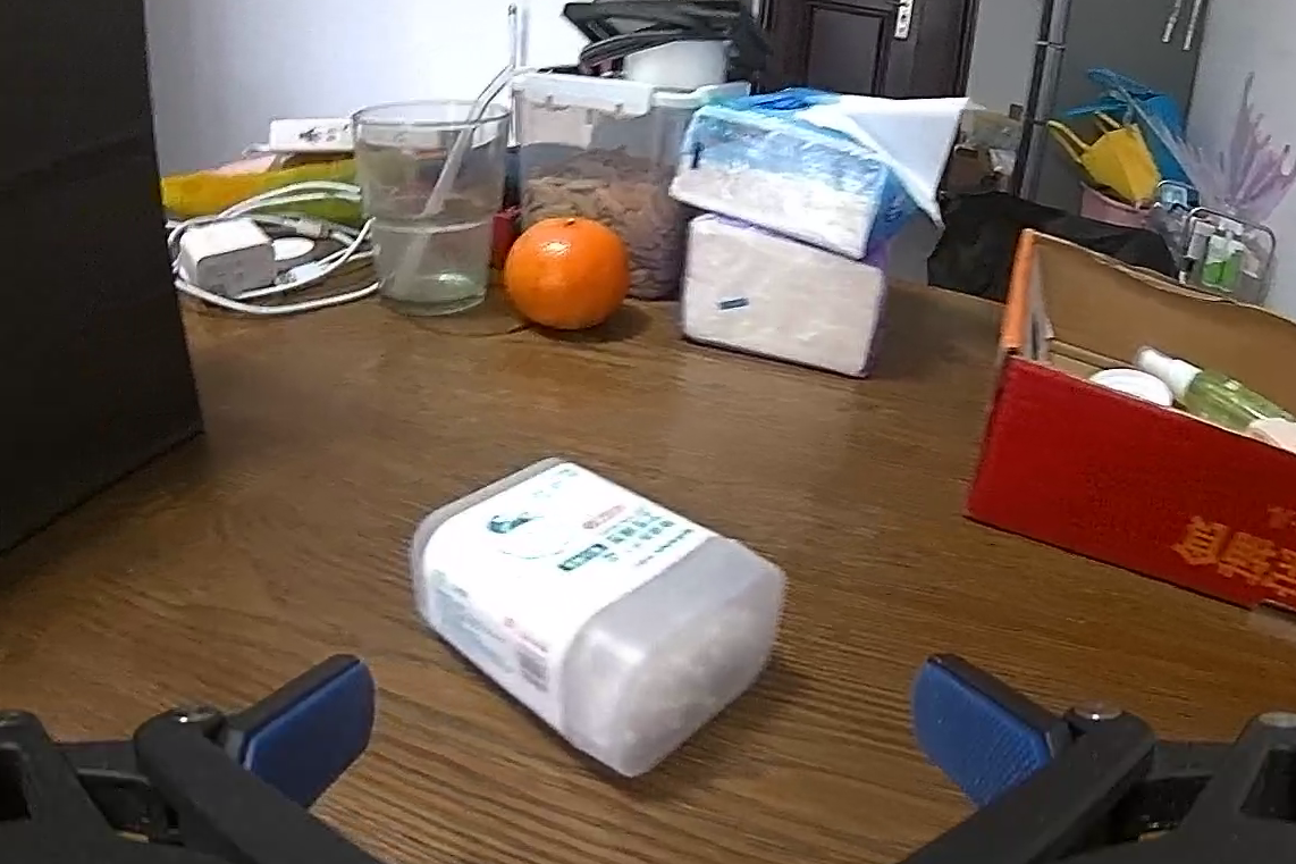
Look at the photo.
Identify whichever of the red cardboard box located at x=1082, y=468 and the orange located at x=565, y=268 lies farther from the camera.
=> The orange
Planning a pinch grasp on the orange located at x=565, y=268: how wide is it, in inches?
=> 2.5 in
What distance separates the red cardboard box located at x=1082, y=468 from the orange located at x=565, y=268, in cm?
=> 25.9 cm
